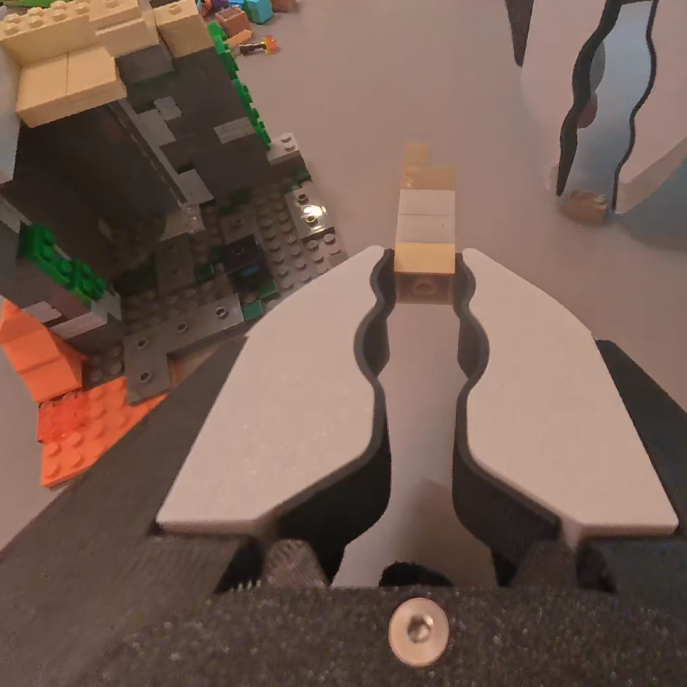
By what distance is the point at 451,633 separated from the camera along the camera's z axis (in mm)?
52

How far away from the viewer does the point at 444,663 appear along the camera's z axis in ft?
0.163

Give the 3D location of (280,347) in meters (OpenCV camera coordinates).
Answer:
(-0.010, 0.000, 0.095)

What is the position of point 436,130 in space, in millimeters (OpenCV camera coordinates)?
(52, -117, 252)

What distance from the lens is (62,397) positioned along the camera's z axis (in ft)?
0.716

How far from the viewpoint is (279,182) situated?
254 millimetres

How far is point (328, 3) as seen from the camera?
0.353m

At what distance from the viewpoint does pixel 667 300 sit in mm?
172

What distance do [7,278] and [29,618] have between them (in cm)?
13.3

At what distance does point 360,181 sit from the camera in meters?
0.246

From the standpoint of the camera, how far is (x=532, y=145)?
230mm

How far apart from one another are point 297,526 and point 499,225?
179 millimetres

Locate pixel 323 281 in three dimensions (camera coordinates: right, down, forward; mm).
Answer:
(-3, -15, 111)

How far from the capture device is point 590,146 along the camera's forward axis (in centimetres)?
22.1
